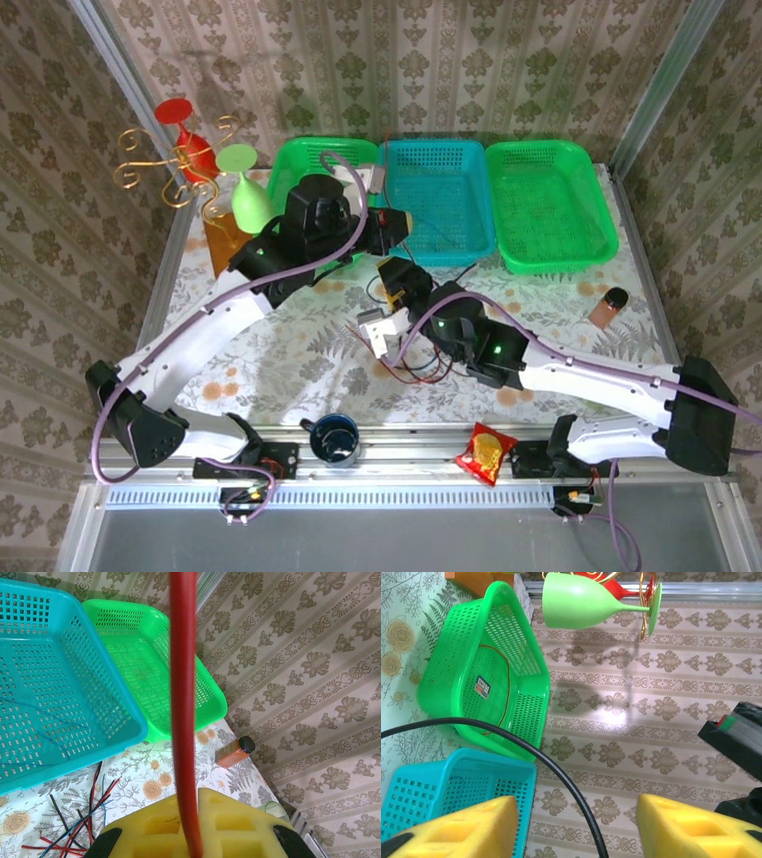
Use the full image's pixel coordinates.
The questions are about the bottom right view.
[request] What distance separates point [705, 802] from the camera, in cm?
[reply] 56
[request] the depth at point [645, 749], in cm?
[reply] 61
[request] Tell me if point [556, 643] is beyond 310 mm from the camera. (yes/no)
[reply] yes
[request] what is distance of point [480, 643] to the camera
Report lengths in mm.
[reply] 470
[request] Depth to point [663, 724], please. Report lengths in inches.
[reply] 24
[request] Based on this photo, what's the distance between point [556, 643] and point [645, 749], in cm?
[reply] 42
